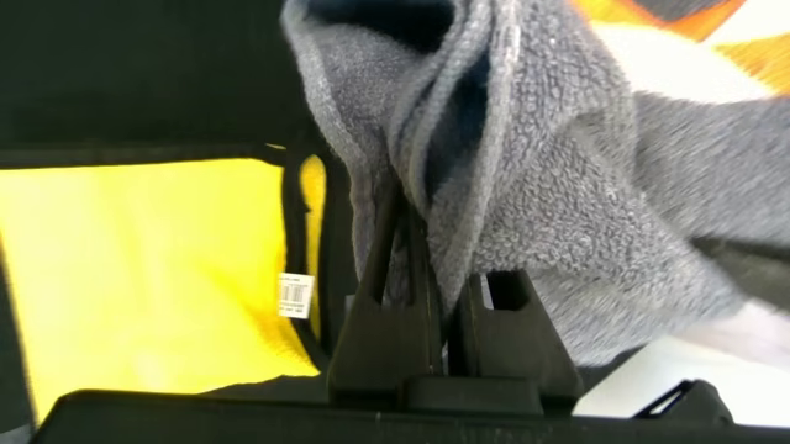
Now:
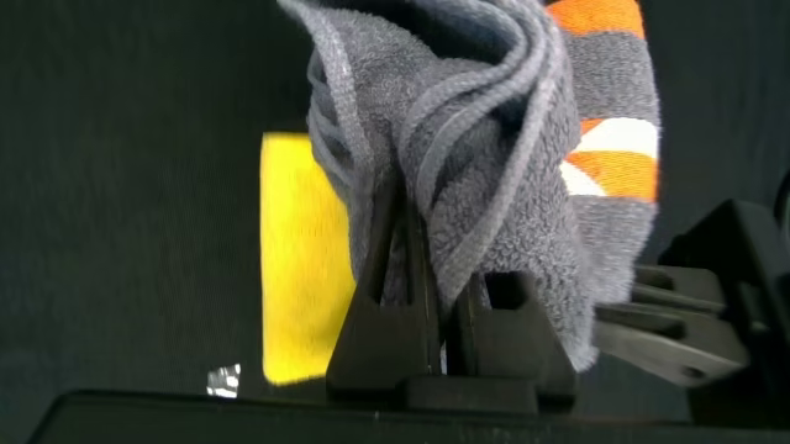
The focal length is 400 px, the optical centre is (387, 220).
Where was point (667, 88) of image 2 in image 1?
hidden
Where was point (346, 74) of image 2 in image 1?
moved
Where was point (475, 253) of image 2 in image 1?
moved
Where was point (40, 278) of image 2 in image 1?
out of view
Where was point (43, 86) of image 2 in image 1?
out of view
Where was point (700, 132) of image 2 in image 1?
hidden
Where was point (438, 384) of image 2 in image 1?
on the gripper
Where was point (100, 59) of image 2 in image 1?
out of view
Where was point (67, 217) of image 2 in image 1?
out of view
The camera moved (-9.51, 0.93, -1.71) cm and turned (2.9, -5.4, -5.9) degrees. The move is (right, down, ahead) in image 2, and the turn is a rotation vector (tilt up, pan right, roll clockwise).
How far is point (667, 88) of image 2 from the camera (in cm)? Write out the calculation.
In image 1: hidden, so can't triangulate
Depth by eye ~ 36.8 cm
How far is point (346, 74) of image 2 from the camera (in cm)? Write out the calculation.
In image 1: it moved, so can't triangulate
Depth by eye ~ 11.2 cm
